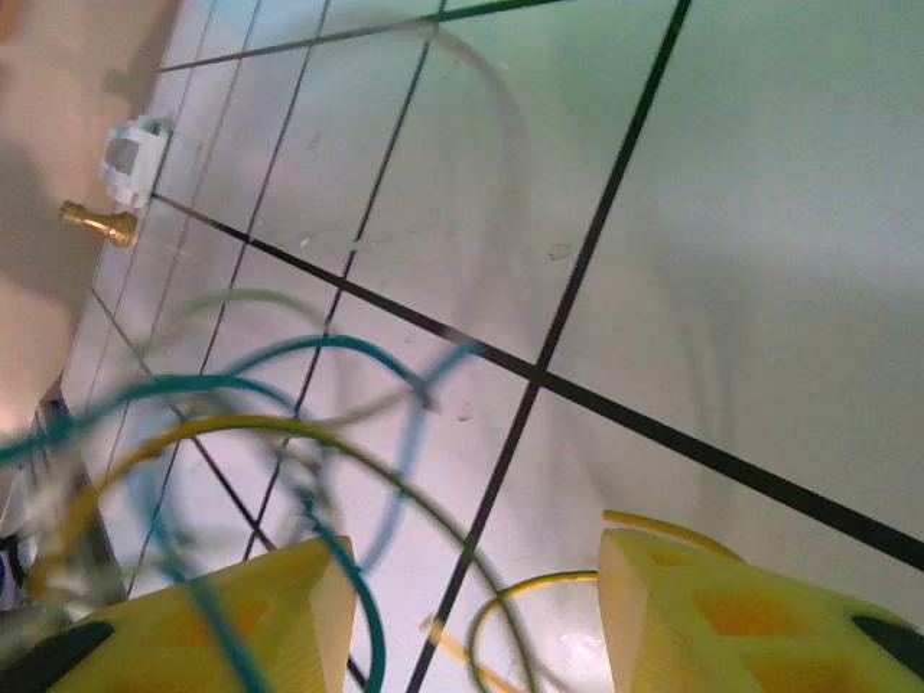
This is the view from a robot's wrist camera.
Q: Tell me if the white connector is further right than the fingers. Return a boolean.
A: False
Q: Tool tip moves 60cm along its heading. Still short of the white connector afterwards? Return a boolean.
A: False
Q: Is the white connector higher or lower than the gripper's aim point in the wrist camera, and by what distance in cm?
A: 1.7cm up
